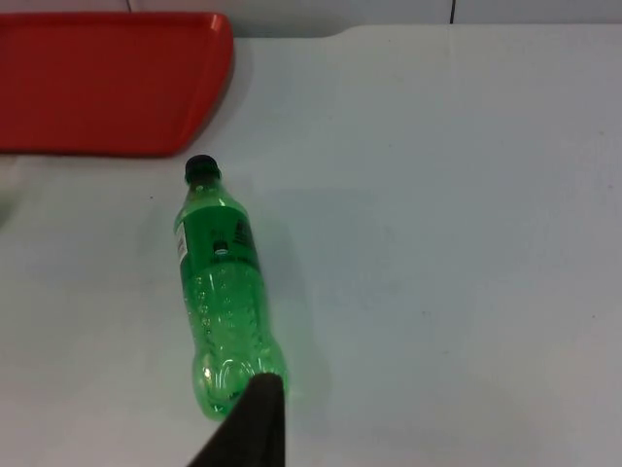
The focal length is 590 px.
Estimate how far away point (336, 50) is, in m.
0.704
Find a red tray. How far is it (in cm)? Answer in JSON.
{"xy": [95, 83], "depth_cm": 67.7}
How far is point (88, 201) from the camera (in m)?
0.559
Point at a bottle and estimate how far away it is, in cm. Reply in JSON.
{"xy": [236, 347], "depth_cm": 36.9}
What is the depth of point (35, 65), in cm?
70.6
